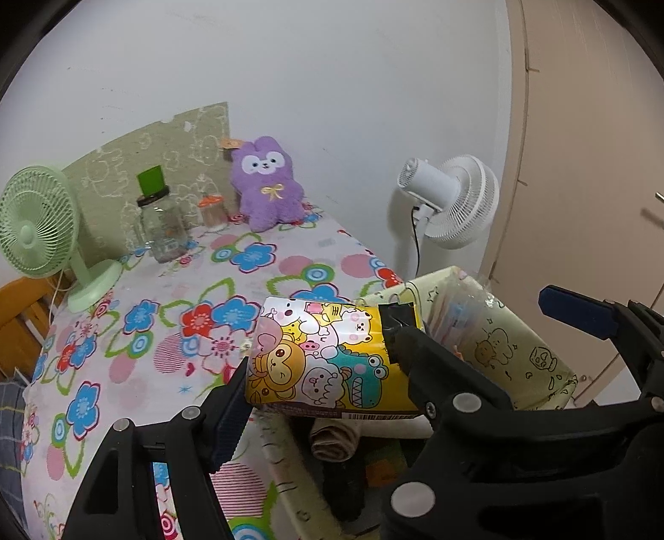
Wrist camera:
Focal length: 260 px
1. Please determine how far apart the pale green fabric bin at <525, 348> and the rolled cloth at <335, 439> are. Measure in millimetres. Just the number.
154
2. Using depth, how far is the cartoon-print pack at <325, 356> from the purple plush at <268, 184>? Measure in millimetres. Just the number.
467
3. What's the distance between the worktop at <173, 318> and the white fan at <456, 202>? Measure in millimetres. Just the number.
690
4. closer to camera: the cartoon-print pack at <325, 356> or the purple plush at <268, 184>?
cartoon-print pack
5. For this image, is the worktop at <173, 318> less than 580 mm away from the camera?
Yes
6. how far away is the rolled cloth at <335, 439> from the camera in this shot
Measure in millimetres. Just the number.
114
